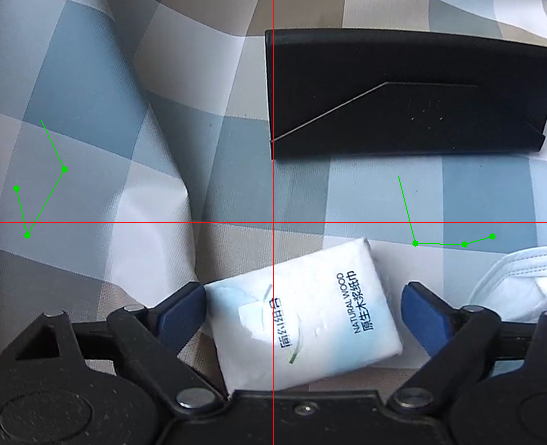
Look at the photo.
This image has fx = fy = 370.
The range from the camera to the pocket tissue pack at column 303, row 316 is 14.3 cm.
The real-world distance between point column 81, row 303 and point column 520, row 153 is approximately 26.0 cm.
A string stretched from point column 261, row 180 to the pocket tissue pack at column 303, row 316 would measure 7.8 cm.
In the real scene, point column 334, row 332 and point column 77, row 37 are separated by 17.5 cm, point to point.
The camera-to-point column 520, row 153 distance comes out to 18.7 cm.
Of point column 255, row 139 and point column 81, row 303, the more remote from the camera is point column 255, row 139.
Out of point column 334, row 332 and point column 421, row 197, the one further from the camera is point column 421, row 197.
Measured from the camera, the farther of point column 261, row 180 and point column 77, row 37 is point column 261, row 180.
